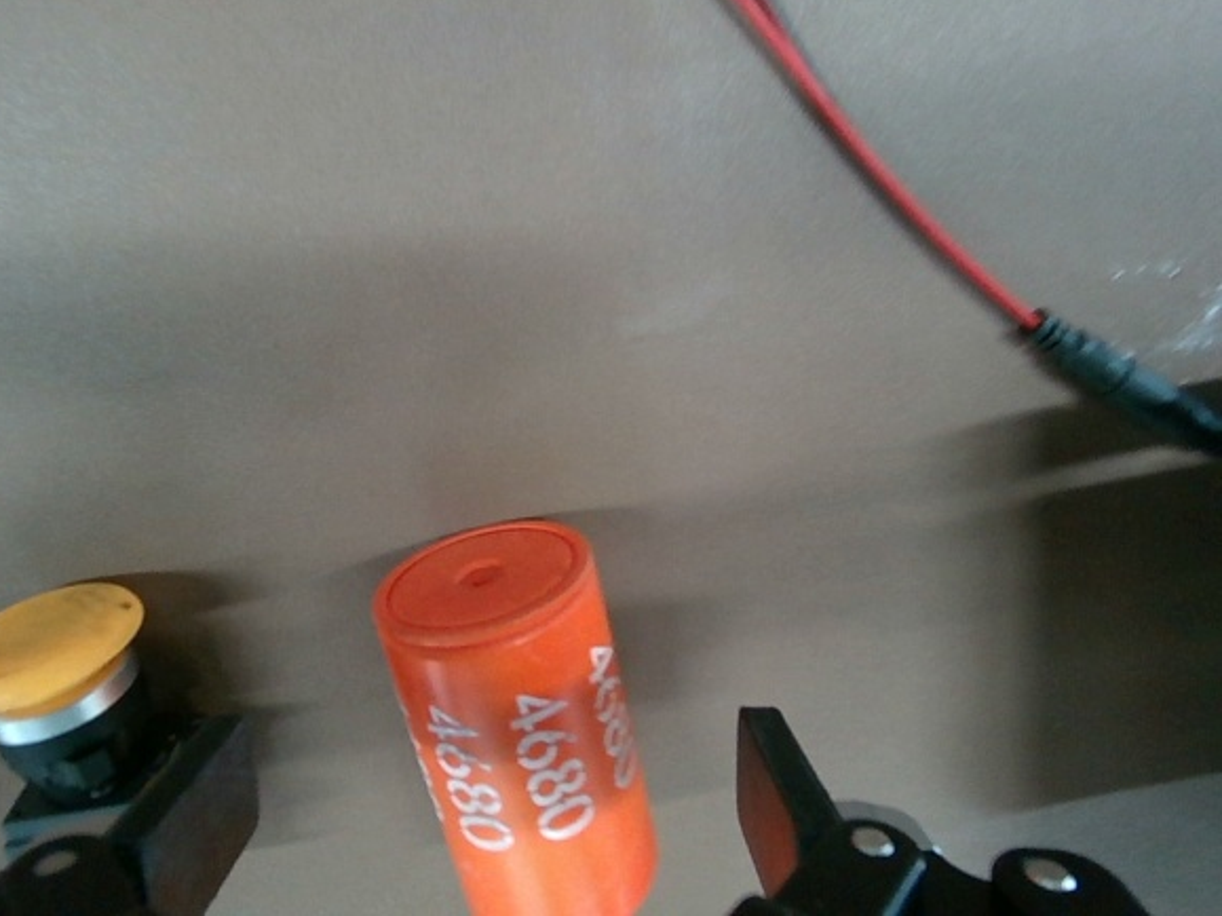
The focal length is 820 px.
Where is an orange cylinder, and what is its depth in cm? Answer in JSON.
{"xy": [516, 714], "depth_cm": 15.2}
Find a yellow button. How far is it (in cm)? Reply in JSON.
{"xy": [51, 674], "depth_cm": 16.0}
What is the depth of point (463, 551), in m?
0.180
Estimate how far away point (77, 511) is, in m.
0.181
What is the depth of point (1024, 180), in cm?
17.2
